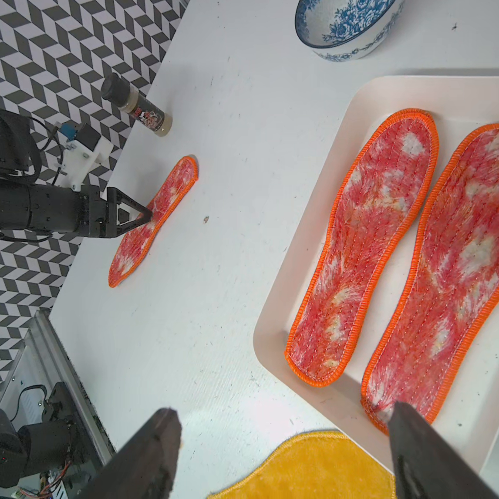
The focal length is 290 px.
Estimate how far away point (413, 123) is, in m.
0.267
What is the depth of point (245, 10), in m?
0.484
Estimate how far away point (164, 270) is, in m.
0.432
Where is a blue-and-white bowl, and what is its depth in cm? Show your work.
Position in the image: (347, 8)
Opposite edges: (295, 19), (396, 19)
Span in the image = 396 − 295 = 101 px
Physical span ≈ 10.9 cm
Depth = focal length × physical span / span in the image = 290 × 10.9 / 101 = 31.3 cm
